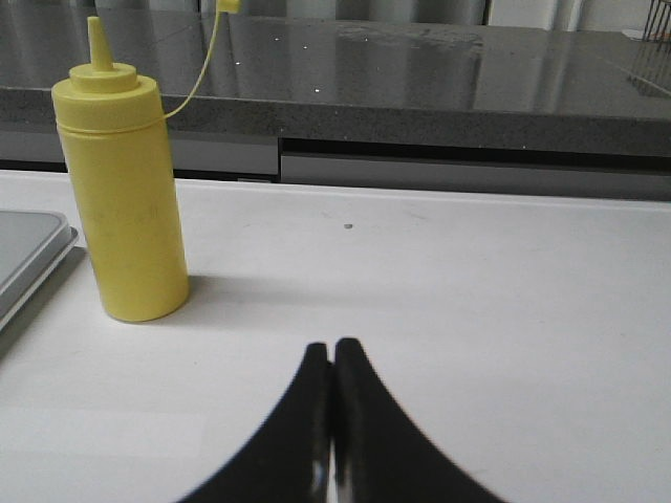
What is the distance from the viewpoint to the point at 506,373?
341 millimetres

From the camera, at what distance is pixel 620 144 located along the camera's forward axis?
0.534 m

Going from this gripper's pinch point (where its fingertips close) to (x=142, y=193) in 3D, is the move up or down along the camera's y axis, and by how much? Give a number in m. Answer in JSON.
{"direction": "up", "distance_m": 0.061}

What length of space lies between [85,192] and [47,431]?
13.9 centimetres

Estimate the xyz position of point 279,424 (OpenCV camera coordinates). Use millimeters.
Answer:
(-8, 29, 80)

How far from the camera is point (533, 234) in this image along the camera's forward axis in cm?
50.3

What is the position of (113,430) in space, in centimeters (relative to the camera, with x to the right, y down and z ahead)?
(-12.4, 10.8, 29.5)

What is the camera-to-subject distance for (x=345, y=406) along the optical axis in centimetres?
8.8

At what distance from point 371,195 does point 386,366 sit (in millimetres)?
260

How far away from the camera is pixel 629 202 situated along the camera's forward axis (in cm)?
56.8

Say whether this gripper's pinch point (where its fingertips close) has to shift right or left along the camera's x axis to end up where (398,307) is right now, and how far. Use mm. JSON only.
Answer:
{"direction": "right", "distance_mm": 49}

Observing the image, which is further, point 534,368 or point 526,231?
point 526,231

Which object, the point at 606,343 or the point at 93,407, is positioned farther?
the point at 606,343

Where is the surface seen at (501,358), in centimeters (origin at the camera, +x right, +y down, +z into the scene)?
(11.5, 8.1, 35.3)

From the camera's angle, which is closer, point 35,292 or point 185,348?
point 185,348

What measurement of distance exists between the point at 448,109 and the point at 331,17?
0.654 m

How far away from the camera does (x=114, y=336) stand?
35.8 centimetres

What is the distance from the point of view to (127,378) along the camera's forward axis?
327 mm

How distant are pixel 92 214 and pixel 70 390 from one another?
0.108 m

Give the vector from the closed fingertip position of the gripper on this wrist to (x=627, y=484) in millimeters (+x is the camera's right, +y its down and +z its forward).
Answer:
(153, 97, 157)

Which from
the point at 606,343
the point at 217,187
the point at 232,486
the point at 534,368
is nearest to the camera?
the point at 232,486

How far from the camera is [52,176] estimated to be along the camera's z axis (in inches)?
23.03

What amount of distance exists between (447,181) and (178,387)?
0.381 metres

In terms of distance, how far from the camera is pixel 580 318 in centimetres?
39.5

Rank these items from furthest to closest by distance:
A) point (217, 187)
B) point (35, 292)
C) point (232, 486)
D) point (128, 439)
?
point (217, 187), point (35, 292), point (128, 439), point (232, 486)

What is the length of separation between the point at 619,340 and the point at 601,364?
0.035 m

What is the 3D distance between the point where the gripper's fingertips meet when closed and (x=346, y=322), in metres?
0.267
